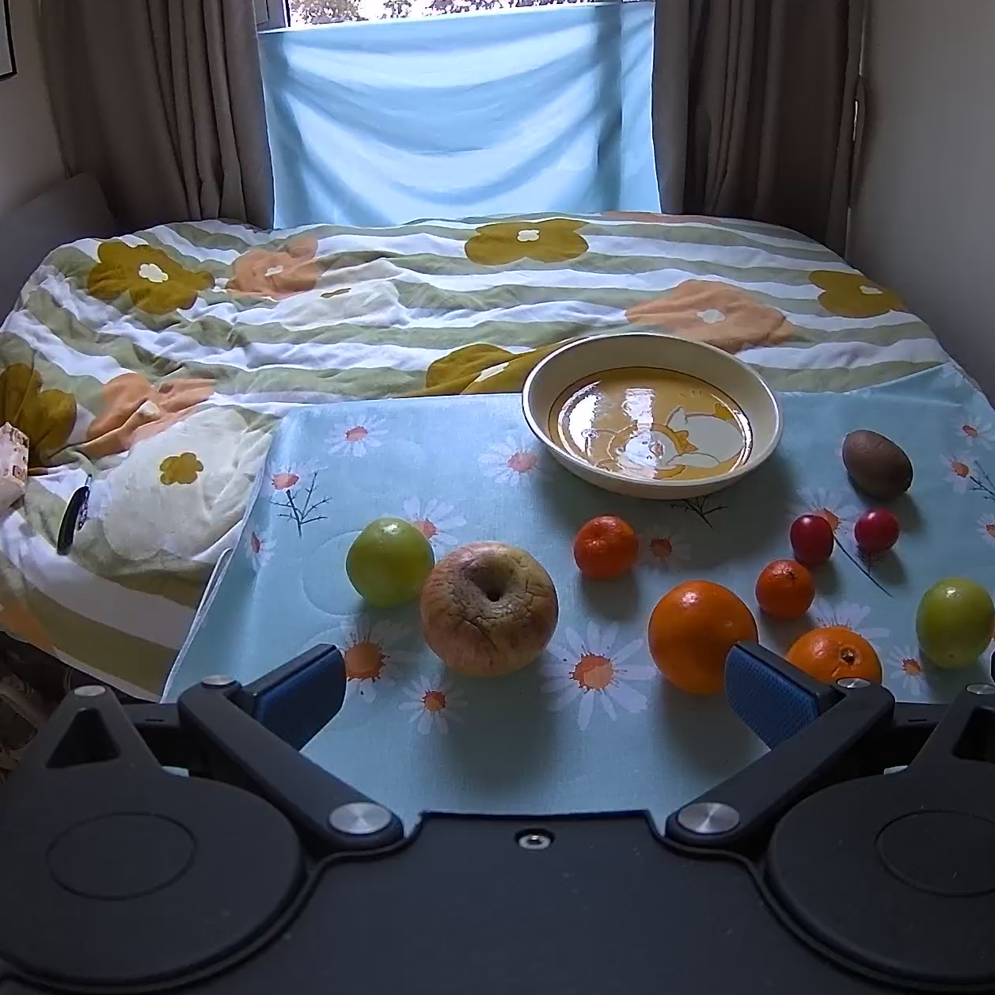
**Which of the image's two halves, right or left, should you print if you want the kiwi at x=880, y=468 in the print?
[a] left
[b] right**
[b]

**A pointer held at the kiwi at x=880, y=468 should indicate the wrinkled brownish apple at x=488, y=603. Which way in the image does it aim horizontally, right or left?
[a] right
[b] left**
[b]

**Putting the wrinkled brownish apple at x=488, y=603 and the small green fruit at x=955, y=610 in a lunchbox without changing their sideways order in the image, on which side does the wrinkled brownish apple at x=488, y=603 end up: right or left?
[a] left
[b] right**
[a]

